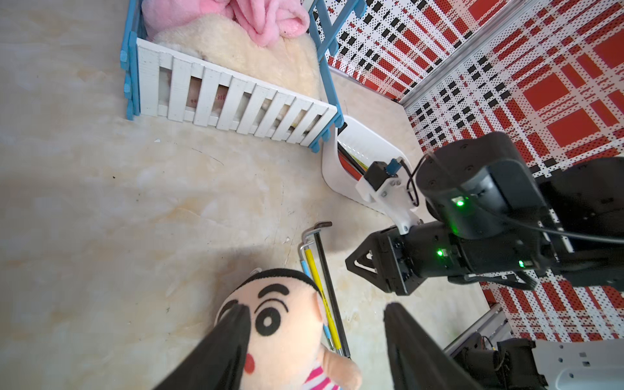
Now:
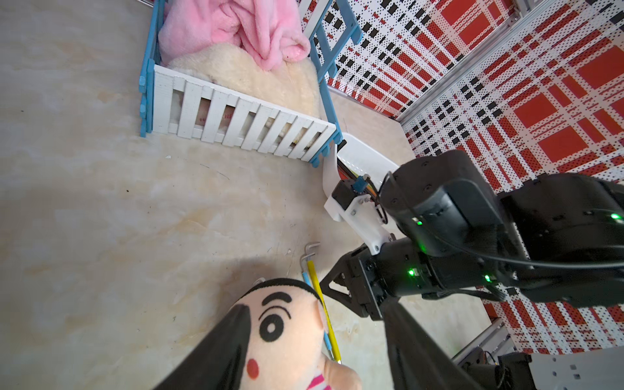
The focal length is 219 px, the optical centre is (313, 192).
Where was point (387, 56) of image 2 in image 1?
[391, 32]
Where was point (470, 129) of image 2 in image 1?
[476, 113]
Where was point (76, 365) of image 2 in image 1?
[64, 360]
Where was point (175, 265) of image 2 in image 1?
[168, 255]
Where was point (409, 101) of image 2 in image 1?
[413, 83]
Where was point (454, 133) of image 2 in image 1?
[459, 116]
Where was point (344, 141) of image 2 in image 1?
[345, 125]
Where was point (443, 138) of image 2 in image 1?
[447, 122]
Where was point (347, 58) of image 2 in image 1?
[349, 34]
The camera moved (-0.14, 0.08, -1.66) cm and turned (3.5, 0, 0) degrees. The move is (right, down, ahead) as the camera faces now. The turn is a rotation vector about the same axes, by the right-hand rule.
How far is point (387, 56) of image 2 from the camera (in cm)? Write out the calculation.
Match in image 1: (391, 32)
Lens distortion: small, but non-square pixels can throw off triangulation
Estimated depth ~ 72.2 cm
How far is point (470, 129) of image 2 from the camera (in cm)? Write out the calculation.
Match in image 1: (476, 113)
Lens distortion: small
Corrected for the turn = (476, 113) rotated by (-3.5, 0, 0) degrees = (473, 128)
Shift in x = 473 - 470 = 3 px, too small to triangulate
Estimated depth ~ 77.1 cm
